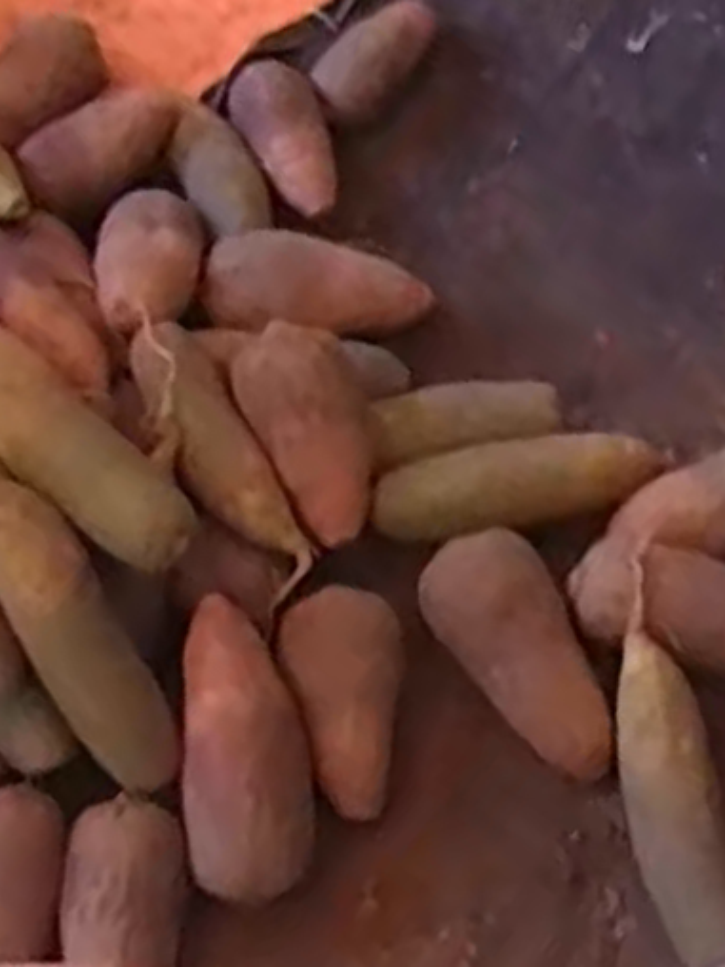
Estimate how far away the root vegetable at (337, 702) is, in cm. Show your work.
Endpoints: (303, 597), (375, 817)
Physical size ~ 14.5 cm
Apparent size = sqrt((375 - 303)**2 + (817 - 597)**2) = 231 px
Focal length ~ 1340 px
Distance from the camera = focal length * physical size / apparent size = 1340 * 14.5 / 231 = 84.1 cm
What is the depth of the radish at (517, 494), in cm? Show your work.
Endpoints: (371, 509), (664, 461)
Physical size ~ 19.4 cm
Apparent size = sqrt((664 - 371)**2 + (509 - 461)**2) = 297 px
Distance from the camera = focal length * physical size / apparent size = 1340 * 19.4 / 297 = 87.5 cm
